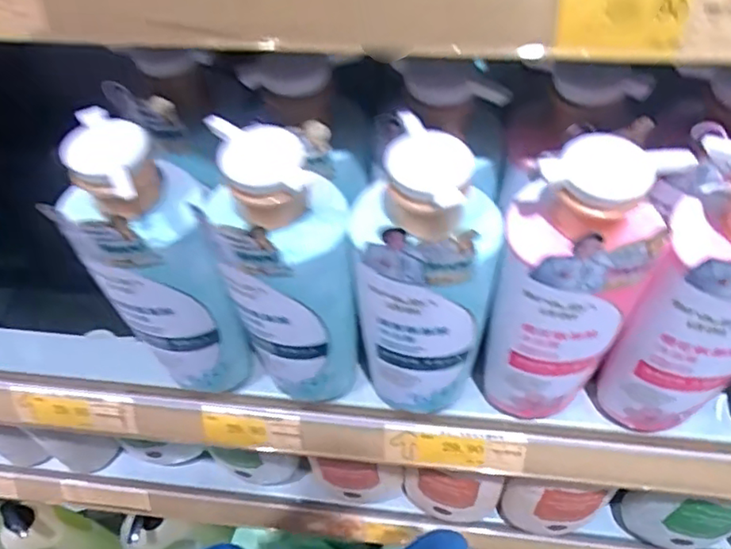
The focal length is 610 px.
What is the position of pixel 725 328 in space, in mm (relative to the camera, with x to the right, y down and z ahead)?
(192, 29, 322)

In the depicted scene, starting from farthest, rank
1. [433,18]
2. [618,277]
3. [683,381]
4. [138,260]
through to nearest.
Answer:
[683,381] → [138,260] → [618,277] → [433,18]

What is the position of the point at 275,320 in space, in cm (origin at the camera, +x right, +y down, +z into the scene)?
(-5.5, 2.8, 37.0)

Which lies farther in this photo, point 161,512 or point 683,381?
point 161,512

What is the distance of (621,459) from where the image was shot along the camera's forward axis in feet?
1.493

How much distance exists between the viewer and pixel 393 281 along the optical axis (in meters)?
0.323

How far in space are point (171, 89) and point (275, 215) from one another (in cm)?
13.0

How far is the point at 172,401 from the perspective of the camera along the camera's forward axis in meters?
0.496

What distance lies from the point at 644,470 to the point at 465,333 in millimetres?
208

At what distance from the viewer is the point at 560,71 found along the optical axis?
0.336 m

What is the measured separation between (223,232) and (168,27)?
100 millimetres

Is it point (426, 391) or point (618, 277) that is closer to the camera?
point (618, 277)

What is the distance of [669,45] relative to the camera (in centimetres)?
25.9

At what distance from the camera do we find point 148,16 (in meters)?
0.289

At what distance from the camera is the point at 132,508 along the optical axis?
30.62 inches

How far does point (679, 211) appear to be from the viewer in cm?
33.0

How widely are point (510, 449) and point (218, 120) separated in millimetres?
322

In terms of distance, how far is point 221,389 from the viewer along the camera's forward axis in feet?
1.567

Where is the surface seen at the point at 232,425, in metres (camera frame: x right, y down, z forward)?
(-0.108, 0.123, 0.494)

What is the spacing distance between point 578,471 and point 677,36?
1.082ft

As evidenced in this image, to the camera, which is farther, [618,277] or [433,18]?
[618,277]

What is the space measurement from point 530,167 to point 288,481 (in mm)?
539

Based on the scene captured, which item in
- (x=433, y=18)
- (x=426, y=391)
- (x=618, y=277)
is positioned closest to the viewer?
(x=433, y=18)
